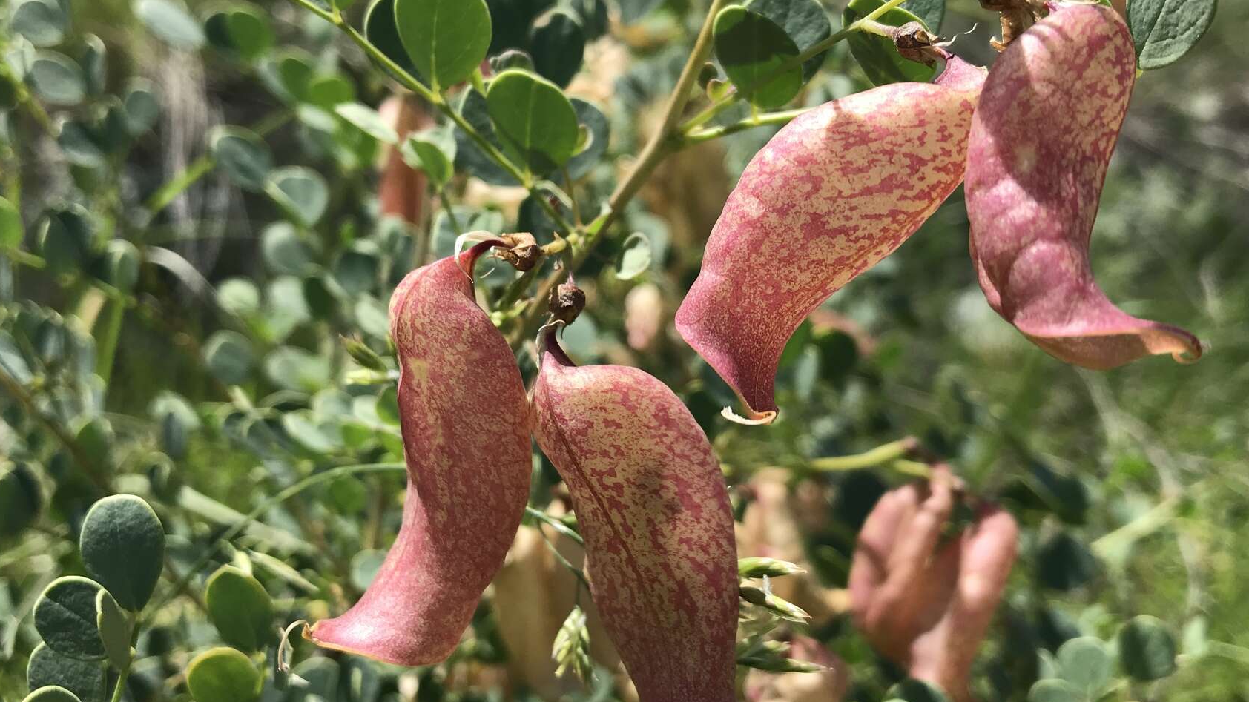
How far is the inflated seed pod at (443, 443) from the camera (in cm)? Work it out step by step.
Endpoints: (499, 242), (394, 665)
Physical span ≈ 3.8 cm
Span in pixels = √((499 − 394)² + (665 − 242)²) = 436 px
Focal length ≈ 1450 px
Distance = focal length × physical span ÷ span in pixels = 1450 × 3.8 ÷ 436 = 12.6 cm
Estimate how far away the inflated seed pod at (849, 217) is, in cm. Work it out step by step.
Endpoints: (961, 59), (712, 368)
Physical span ≈ 3.3 cm
Span in pixels = √((961 − 712)² + (368 − 59)²) = 397 px
Distance = focal length × physical span ÷ span in pixels = 1450 × 3.3 ÷ 397 = 12.1 cm
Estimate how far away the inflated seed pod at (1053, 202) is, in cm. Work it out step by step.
Endpoints: (1039, 20), (1117, 367)
Physical span ≈ 2.8 cm
Span in pixels = √((1117 − 1039)² + (367 − 20)²) = 356 px
Distance = focal length × physical span ÷ span in pixels = 1450 × 2.8 ÷ 356 = 11.4 cm
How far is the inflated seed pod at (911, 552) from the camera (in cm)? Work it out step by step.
Endpoints: (941, 464), (901, 666)
Physical span ≈ 2.9 cm
Span in pixels = √((941 − 901)² + (666 − 464)²) = 206 px
Distance = focal length × physical span ÷ span in pixels = 1450 × 2.9 ÷ 206 = 20.4 cm
